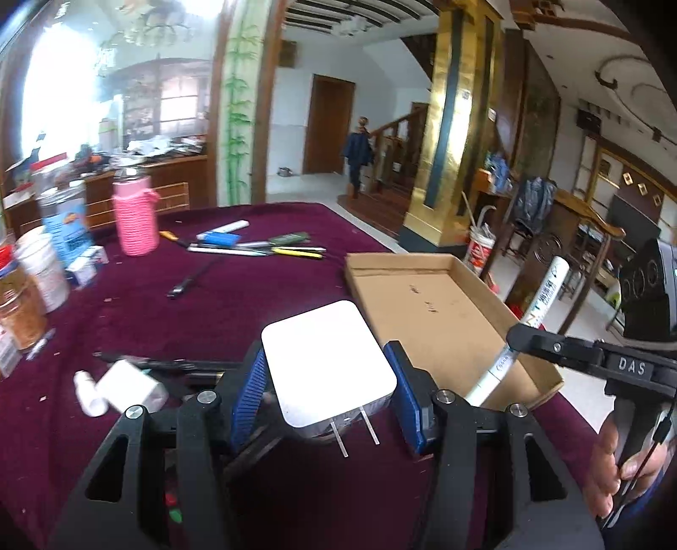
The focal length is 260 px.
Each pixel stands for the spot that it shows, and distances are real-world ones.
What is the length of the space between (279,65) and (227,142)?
374.5 cm

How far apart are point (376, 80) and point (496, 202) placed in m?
3.993

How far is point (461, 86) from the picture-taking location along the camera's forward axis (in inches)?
54.32

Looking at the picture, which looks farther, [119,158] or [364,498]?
[119,158]

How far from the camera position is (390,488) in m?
0.155

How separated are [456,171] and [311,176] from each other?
345.2 cm

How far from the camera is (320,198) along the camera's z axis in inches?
138.12

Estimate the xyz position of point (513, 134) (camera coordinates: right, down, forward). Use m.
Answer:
(2.062, -1.563, 1.964)

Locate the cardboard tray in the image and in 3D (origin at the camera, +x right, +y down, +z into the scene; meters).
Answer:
(427,313), at (0.142, 0.049, 0.341)

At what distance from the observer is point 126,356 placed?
21.2cm

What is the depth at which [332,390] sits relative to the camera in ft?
0.291

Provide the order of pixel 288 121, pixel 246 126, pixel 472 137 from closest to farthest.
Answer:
pixel 246 126 → pixel 472 137 → pixel 288 121

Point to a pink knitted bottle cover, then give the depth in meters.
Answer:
(135,220), 0.362 meters

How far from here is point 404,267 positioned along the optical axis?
1.371 ft

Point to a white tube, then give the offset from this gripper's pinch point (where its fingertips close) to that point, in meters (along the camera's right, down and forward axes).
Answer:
(546, 294), offset (0.154, -0.024, 0.003)

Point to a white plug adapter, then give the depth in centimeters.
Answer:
[326, 366], 9.7 centimeters

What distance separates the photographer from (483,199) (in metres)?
2.010

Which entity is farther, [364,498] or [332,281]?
[332,281]

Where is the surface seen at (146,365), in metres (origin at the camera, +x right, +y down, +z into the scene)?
(-0.176, 0.086, 0.205)

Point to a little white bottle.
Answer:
(87, 393)

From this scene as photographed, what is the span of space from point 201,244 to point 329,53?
16.899 feet

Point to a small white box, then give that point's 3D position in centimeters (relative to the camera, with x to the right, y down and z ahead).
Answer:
(131,386), at (-17.3, 9.7, 17.1)

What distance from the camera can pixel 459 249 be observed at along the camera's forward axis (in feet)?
7.085
